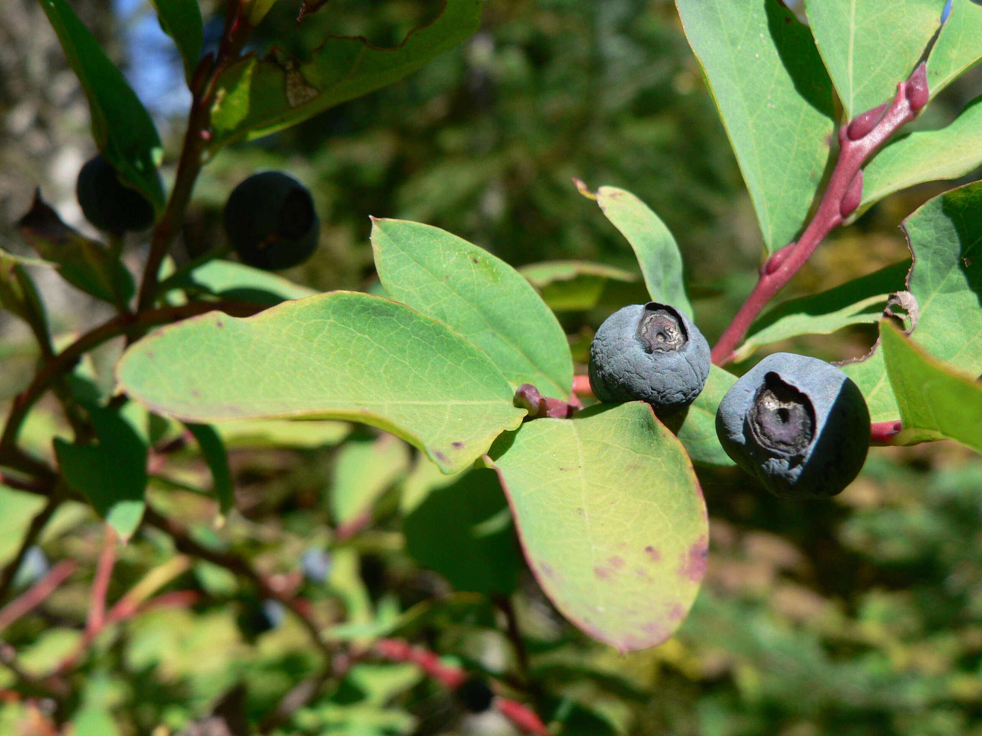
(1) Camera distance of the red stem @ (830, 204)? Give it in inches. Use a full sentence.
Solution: Measured from the camera, the red stem @ (830, 204) is 3.0 in away.
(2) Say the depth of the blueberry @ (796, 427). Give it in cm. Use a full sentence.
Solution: Along the camera's viewing axis, the blueberry @ (796, 427) is 5.8 cm out.
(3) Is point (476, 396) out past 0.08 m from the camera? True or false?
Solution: false
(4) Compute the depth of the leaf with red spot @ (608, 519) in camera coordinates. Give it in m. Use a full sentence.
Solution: Relative to the camera, the leaf with red spot @ (608, 519) sits at a depth of 0.056 m.
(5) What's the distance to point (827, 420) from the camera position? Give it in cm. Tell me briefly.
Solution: Point (827, 420) appears at a camera distance of 5.8 cm.
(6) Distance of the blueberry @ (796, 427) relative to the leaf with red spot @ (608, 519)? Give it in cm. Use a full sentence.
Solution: The blueberry @ (796, 427) lies at a distance from the leaf with red spot @ (608, 519) of about 1.3 cm.
